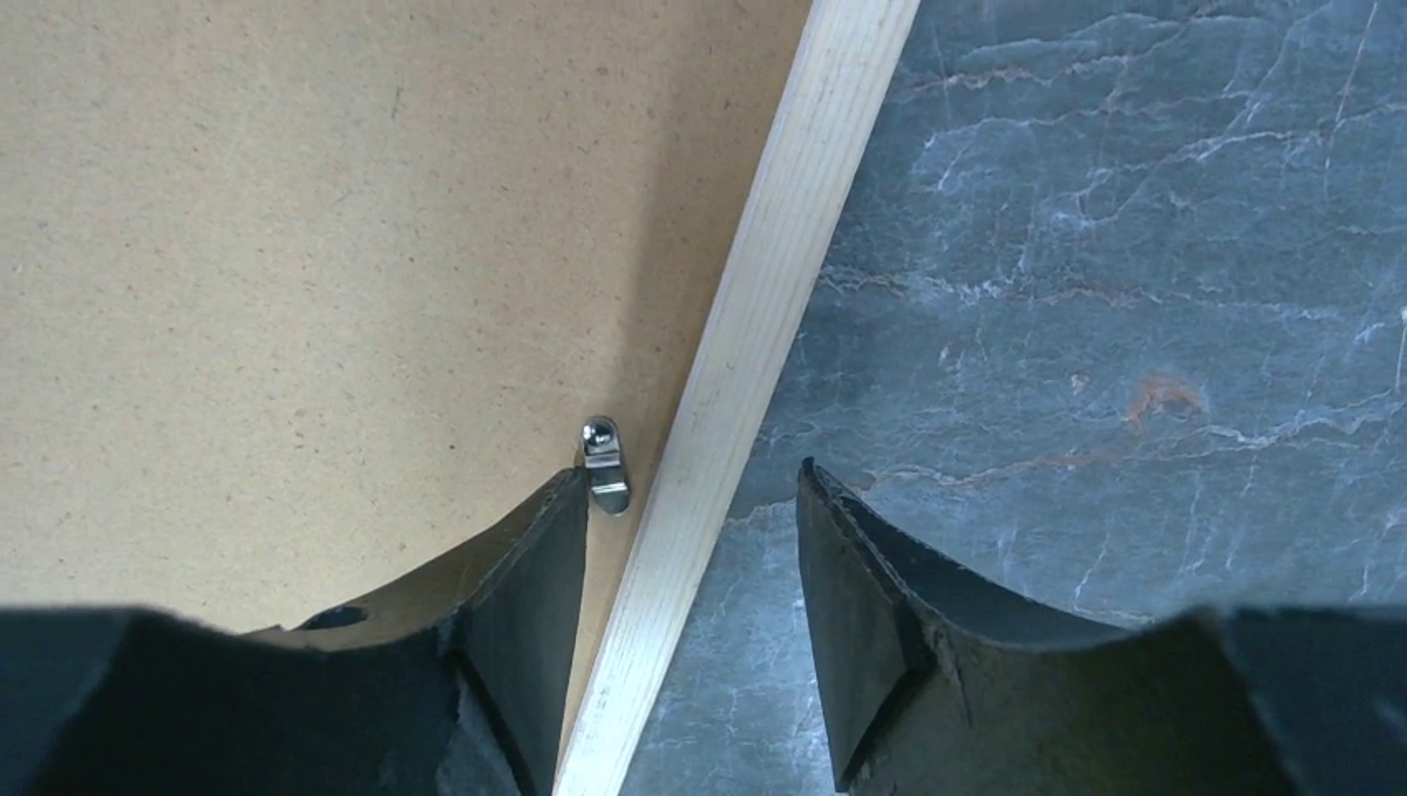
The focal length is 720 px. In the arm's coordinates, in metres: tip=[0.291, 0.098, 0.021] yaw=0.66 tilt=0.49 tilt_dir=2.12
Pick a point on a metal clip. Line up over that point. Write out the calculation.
Metal clip: pixel (603, 456)
Where the gripper would land: (689, 453)
Error right in the image ≈ -0.019 m
Error up in the image ≈ 0.000 m
Image right, in the arm's axes = (cos(yaw), sin(yaw)) = (cos(0.66), sin(0.66)) = (0.790, 0.613)
Image up, in the arm's axes = (-sin(yaw), cos(yaw)) = (-0.613, 0.790)
Move = error right · image right + error up · image up = -0.019 · (0.790, 0.613) + 0.000 · (-0.613, 0.790) = (-0.015, -0.012) m
Target = tip + move = (0.291, 0.098) + (-0.015, -0.012) = (0.276, 0.086) m
Distance to move = √((-0.015)² + (-0.012)²) = 0.019 m
Lined up before the move (within 0.02 m)? 0.019 < 0.02, so yes
